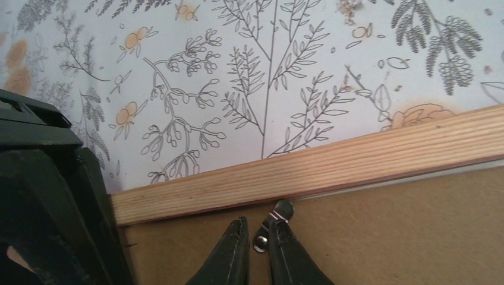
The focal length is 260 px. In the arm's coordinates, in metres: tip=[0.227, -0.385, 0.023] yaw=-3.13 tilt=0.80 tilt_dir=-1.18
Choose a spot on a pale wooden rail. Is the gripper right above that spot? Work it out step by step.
Pale wooden rail: at (456, 142)
Where the gripper would land: (265, 233)
Error right in the image: about 0.066 m
Error up in the image: about 0.027 m
Image right, in the arm's axes = (cos(yaw), sin(yaw)) = (cos(-3.13), sin(-3.13)) = (-1.000, -0.012)
Image up, in the arm's axes = (-sin(yaw), cos(yaw)) = (0.012, -1.000)
Move = error right * image right + error up * image up = 0.066 * (-1.000, -0.012) + 0.027 * (0.012, -1.000) = (-0.066, -0.028) m
Goal = tip + move = (0.227, -0.385) + (-0.066, -0.028) = (0.161, -0.413) m
Length of the move = sqrt((-0.066)^2 + (-0.028)^2) = 0.072 m
Lined up (within 0.02 m)? 0.072 >= 0.02, so no
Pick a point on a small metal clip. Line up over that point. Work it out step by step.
Small metal clip: at (282, 213)
Where the gripper would land: (265, 233)
Error right in the image: about 0.008 m
Error up in the image: about 0.008 m
Image right, in the arm's axes = (cos(yaw), sin(yaw)) = (cos(-3.13), sin(-3.13)) = (-1.000, -0.012)
Image up, in the arm's axes = (-sin(yaw), cos(yaw)) = (0.012, -1.000)
Move = error right * image right + error up * image up = 0.008 * (-1.000, -0.012) + 0.008 * (0.012, -1.000) = (-0.008, -0.008) m
Goal = tip + move = (0.227, -0.385) + (-0.008, -0.008) = (0.219, -0.393) m
Length of the move = sqrt((-0.008)^2 + (-0.008)^2) = 0.011 m
Lined up before moving (within 0.02 m)? 0.011 < 0.02, so yes
